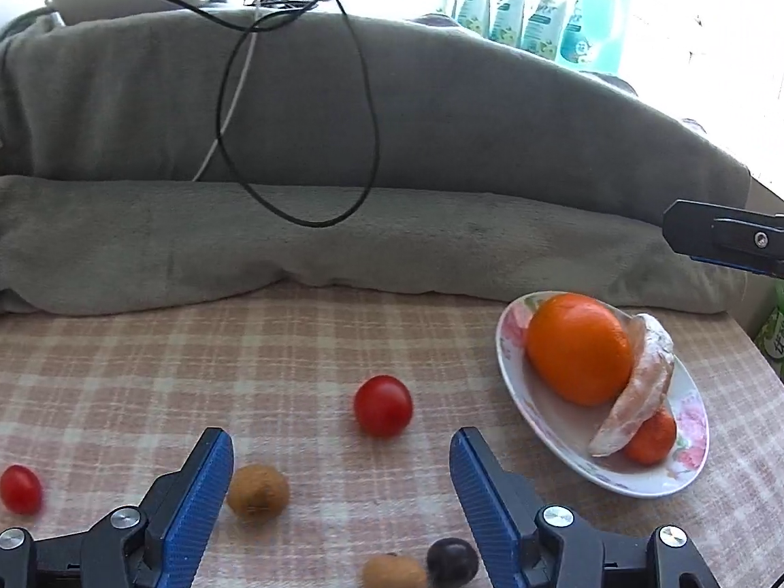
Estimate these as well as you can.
Suppose a robot labels objects in order along a horizontal pass, and the small red tomato located at (20, 488) gets a later label than the larger red tomato located at (382, 407). Did it start at the right or left? Answer: right
Which way must the camera pan, left or right, for the small mandarin located at (653, 438) to arrive at the middle of the frame? Answer: right
If a caption for this image read 'the dark plum-like fruit located at (452, 563) is on the left, the brown fruit located at (257, 489) is on the right', would the caption contain an error? Answer: yes
Does the right half of the photo contain less or more of the pink checked cloth located at (145, 364) than the left half? Answer: less
Would moving the small mandarin located at (653, 438) leftward in the camera view bring it horizontally closer to the dark plum-like fruit located at (452, 563)? Answer: yes
